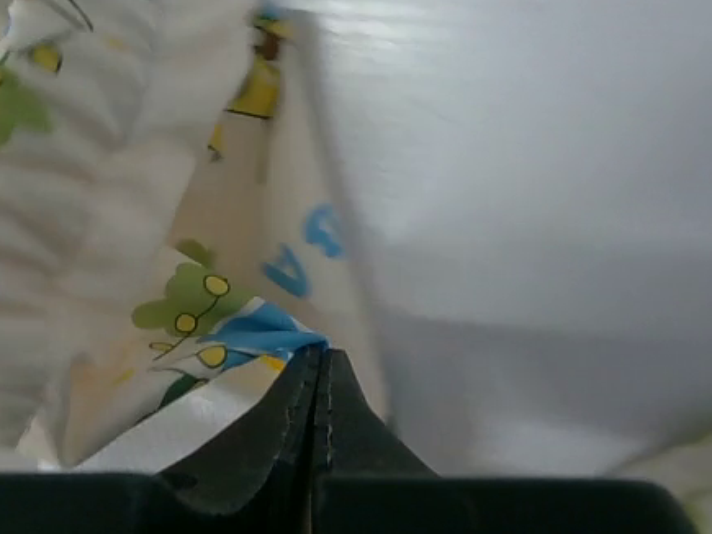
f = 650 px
How far is the jacket seen at 177,313 from where the picture was taken in m? Tell me briefly.
The depth of the jacket seen at 177,313 is 0.15 metres.

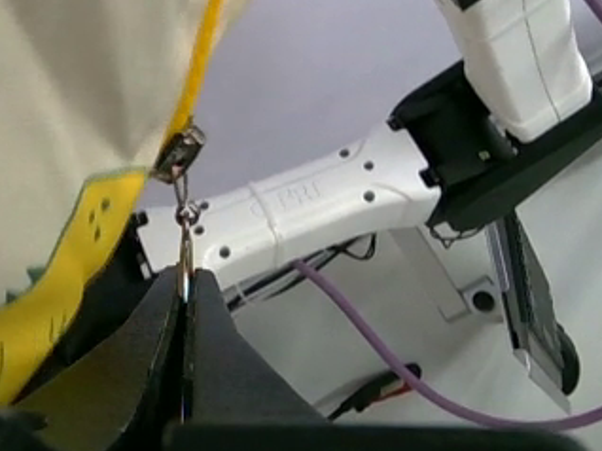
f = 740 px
How far is pixel 165,300 from where the picture was taken in m? Tell me briefly.
The depth of pixel 165,300 is 0.12 metres.

